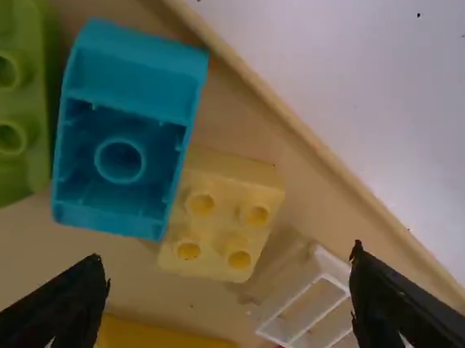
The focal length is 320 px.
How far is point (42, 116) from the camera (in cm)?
7.8
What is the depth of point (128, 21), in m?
0.089
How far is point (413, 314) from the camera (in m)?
0.064
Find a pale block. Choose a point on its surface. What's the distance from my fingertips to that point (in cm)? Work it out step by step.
Where the fingertips would meet: pixel (228, 270), depth ≈ 9.5 cm
Pale block: pixel (224, 216), depth ≈ 9.5 cm
Ahead = object depth − fingertip depth = 9.5 − 9.5 = 0.0 cm
Right of the fingertips ≈ -0.1 cm
Down from the fingertips ≈ -1.6 cm
Total distance = √(ahead² + right² + down²) = √(0.0² + (-0.1)² + (-1.6)²) = 1.6 cm
